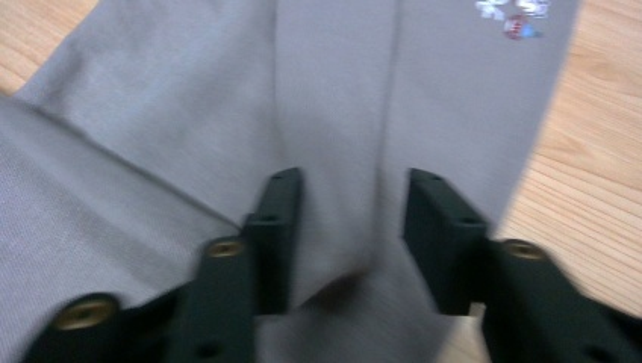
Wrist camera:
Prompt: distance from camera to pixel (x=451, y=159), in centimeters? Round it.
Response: 13cm, roughly.

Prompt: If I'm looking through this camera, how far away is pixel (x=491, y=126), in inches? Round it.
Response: That's 6in.

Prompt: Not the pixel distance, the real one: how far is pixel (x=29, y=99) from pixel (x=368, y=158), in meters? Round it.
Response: Best guess: 0.13m.

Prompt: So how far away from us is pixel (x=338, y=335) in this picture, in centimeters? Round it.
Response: About 9cm.

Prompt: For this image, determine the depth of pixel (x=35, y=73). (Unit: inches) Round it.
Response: 5in from the camera.

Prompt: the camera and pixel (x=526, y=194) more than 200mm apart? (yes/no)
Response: no

